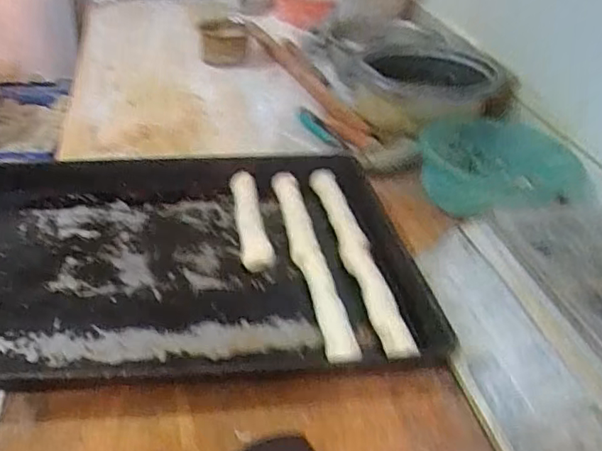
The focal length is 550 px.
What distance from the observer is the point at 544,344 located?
1.961ft

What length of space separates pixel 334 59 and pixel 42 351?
4.925ft

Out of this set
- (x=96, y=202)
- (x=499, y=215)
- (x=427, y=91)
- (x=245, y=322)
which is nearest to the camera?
(x=245, y=322)

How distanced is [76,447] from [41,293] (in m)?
0.247

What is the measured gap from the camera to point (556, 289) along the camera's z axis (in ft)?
2.091

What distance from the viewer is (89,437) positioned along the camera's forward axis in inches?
20.12

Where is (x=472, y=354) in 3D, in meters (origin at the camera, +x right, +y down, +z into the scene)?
(0.174, 0.137, 0.624)

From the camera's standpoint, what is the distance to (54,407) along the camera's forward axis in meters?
0.530

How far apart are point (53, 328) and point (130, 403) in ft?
0.501

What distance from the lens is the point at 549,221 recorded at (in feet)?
2.455

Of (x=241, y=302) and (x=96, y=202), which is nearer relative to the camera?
(x=241, y=302)

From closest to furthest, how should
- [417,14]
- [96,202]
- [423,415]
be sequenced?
1. [423,415]
2. [96,202]
3. [417,14]

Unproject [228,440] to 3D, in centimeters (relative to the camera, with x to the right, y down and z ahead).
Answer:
(-7.1, 21.3, 53.3)

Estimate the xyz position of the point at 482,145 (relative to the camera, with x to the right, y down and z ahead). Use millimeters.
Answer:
(310, -139, 1097)

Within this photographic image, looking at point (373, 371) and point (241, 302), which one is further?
point (241, 302)

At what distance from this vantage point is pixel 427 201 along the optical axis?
1.044 meters

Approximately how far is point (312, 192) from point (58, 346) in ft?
1.656

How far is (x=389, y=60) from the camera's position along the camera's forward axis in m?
1.449

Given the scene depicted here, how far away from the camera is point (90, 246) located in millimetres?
763

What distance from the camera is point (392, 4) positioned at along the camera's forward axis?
6.259 ft

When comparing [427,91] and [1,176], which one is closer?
[1,176]

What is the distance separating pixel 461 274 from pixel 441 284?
0.083 feet

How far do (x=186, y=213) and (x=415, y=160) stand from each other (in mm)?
477
